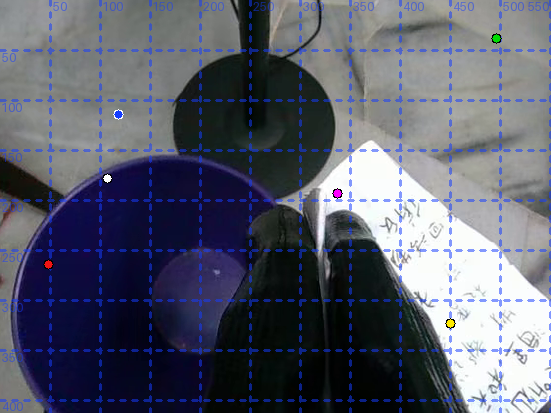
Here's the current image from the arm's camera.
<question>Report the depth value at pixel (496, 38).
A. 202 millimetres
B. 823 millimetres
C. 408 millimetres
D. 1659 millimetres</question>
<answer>B. 823 millimetres</answer>
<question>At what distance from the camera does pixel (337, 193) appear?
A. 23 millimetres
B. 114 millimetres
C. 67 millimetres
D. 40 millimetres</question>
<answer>B. 114 millimetres</answer>
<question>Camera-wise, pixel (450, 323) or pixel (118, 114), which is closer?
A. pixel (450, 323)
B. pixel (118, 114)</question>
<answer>A. pixel (450, 323)</answer>
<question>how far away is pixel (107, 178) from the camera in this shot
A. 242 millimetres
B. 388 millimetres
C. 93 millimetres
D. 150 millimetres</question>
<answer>B. 388 millimetres</answer>
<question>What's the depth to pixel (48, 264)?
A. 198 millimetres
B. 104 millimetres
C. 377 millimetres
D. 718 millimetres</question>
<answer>C. 377 millimetres</answer>
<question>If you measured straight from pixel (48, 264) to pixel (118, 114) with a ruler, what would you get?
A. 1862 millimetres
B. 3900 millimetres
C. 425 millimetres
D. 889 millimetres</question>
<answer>C. 425 millimetres</answer>
